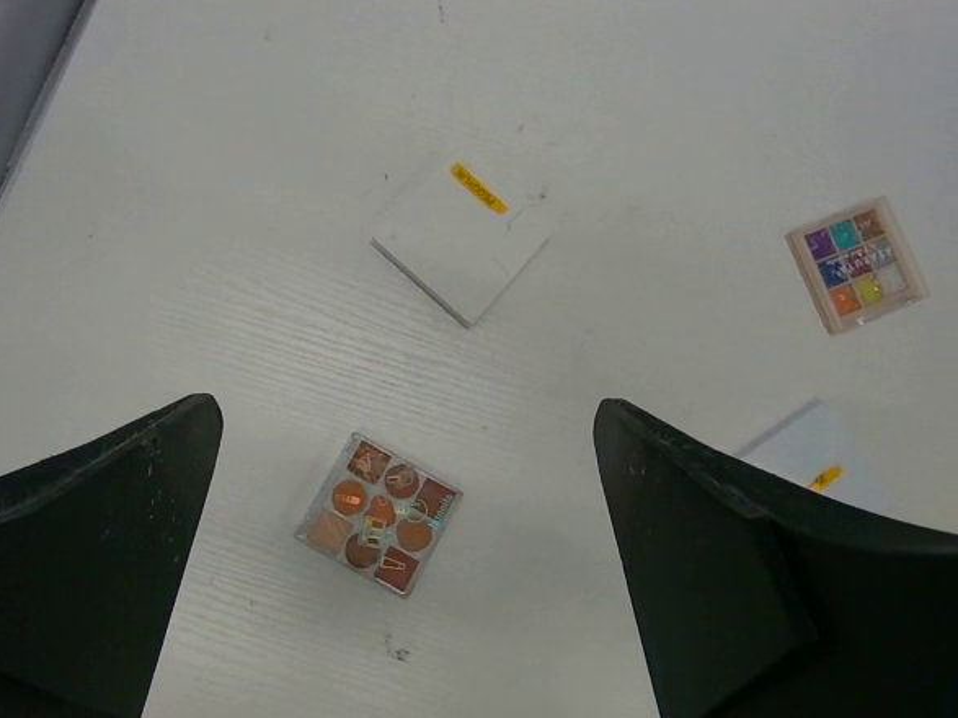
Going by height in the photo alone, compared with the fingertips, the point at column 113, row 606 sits lower.
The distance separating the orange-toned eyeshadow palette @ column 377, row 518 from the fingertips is 21.3 cm.
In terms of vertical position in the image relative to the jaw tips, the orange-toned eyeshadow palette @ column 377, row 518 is further down.
